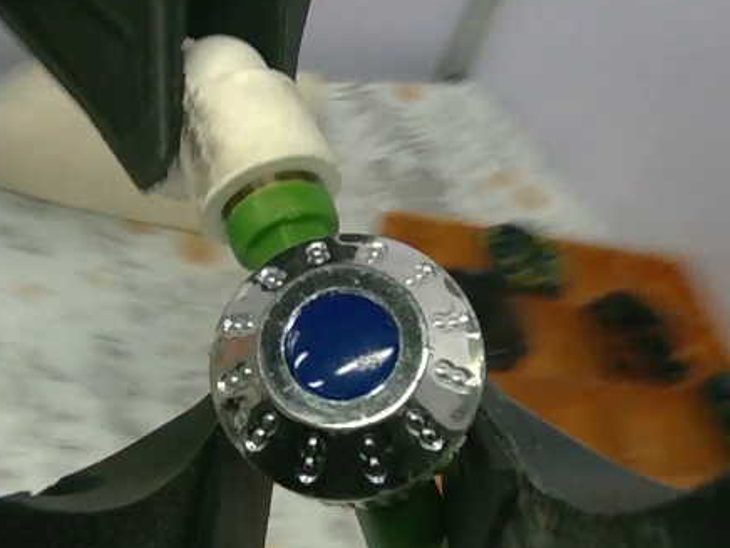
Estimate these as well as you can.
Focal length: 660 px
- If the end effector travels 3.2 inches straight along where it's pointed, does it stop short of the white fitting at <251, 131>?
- Nope
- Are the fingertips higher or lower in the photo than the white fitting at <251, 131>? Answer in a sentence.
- The fingertips are lower in the photo.
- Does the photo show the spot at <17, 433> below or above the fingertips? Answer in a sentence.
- The spot at <17, 433> appears below the fingertips in the photo.
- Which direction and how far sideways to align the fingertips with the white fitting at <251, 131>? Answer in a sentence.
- Measured sideways from the fingers, the position of the white fitting at <251, 131> is 1.0 inches left.
